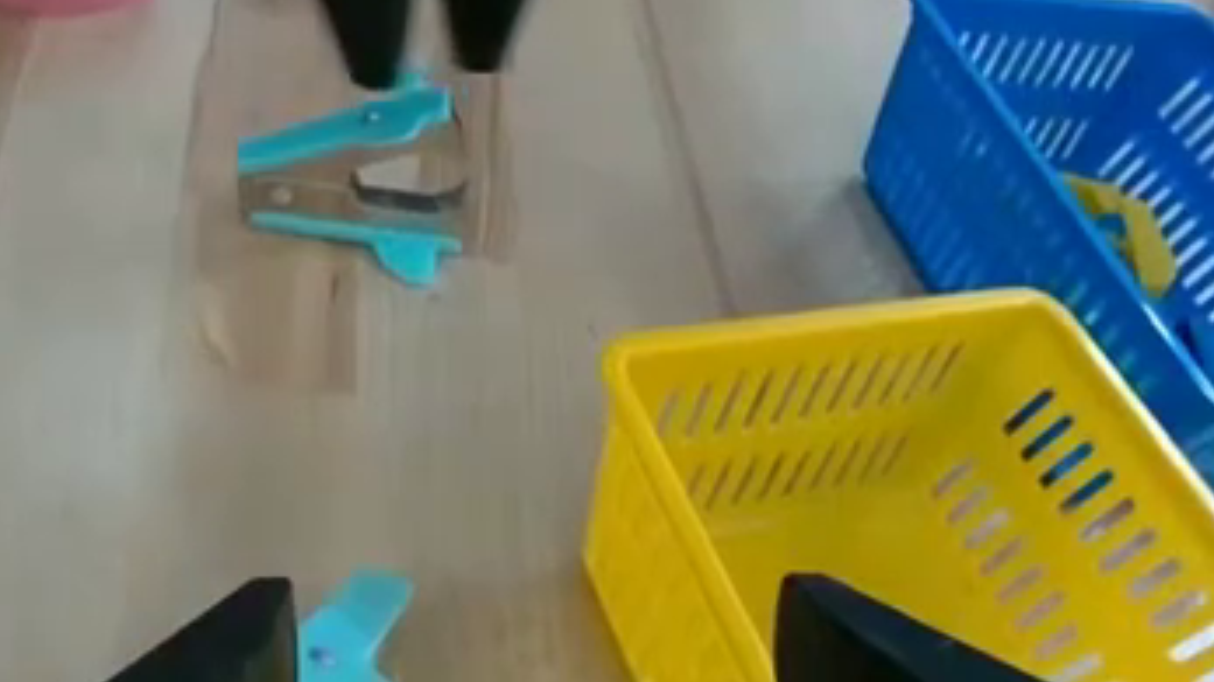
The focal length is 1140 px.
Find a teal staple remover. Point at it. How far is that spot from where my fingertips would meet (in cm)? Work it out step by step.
Where the fingertips would meet: at (567, 638), depth ≈ 10.9 cm
Teal staple remover: at (309, 194), depth ≈ 28.9 cm
Ahead = object depth - fingertip depth = 28.9 - 10.9 = 18.0 cm
Right of the fingertips ≈ -4.8 cm
Down from the fingertips ≈ -8.2 cm
Straight-line distance = √(ahead² + right² + down²) = √(18.0² + (-4.8)² + (-8.2)²) = 20.4 cm
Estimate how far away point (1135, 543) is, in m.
0.226
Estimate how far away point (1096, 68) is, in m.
0.352
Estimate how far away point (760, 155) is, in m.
0.347
